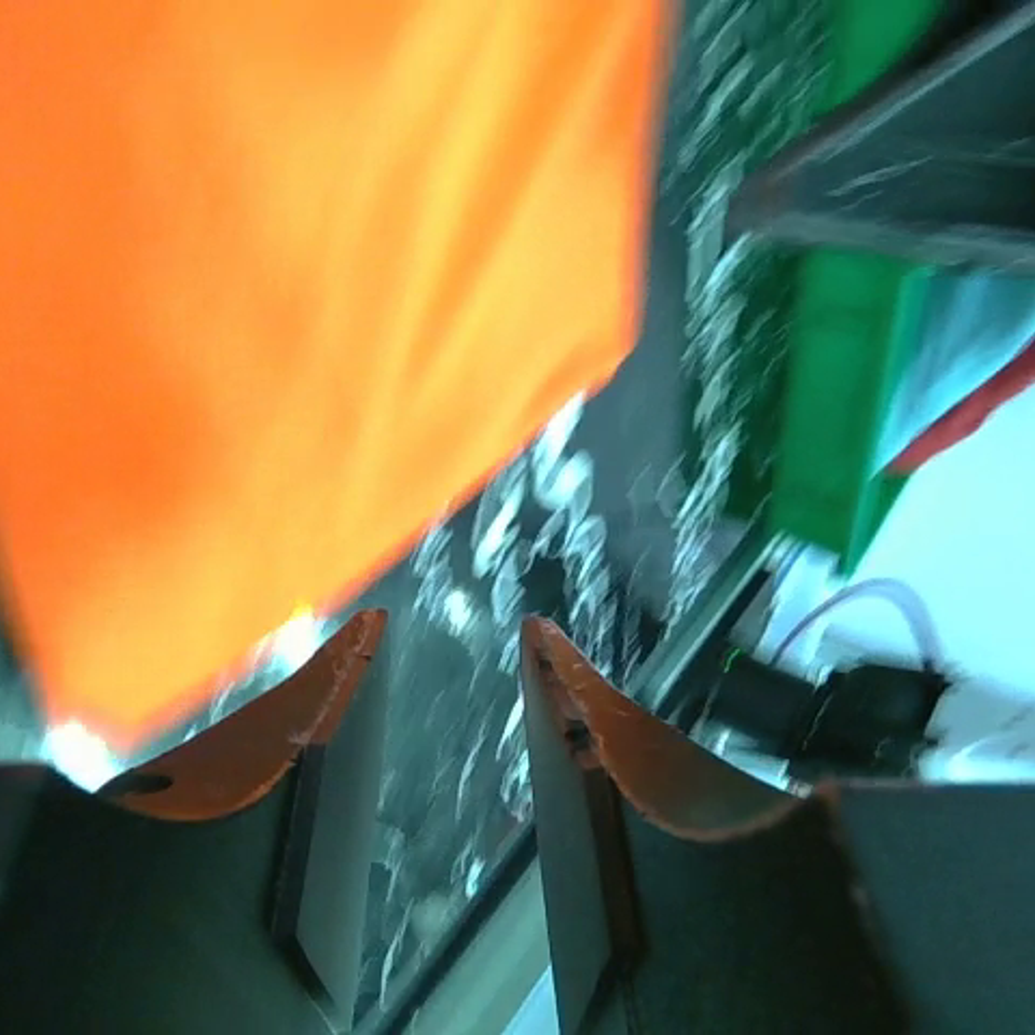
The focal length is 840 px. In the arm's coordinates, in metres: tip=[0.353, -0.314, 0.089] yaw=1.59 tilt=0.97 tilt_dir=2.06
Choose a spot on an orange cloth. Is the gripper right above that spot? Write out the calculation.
Orange cloth: at (218, 281)
Going straight down, the gripper lands at: (227, 530)
Offset right in the image ≈ 0.002 m
Offset up in the image ≈ 0.053 m
Image right, in the arm's axes = (cos(yaw), sin(yaw)) = (cos(1.59), sin(1.59)) = (-0.019, 1.000)
Image up, in the arm's axes = (-sin(yaw), cos(yaw)) = (-1.000, -0.019)
Move = offset right × image right + offset up × image up = 0.002 × (-0.019, 1.000) + 0.053 × (-1.000, -0.019) = (-0.053, 0.001) m
New position = tip + move = (0.353, -0.314) + (-0.053, 0.001) = (0.300, -0.313) m
Length of the move = √((-0.053)² + 0.001²) = 0.053 m
Lined up (within 0.02 m)? 0.053 ≥ 0.02, so no
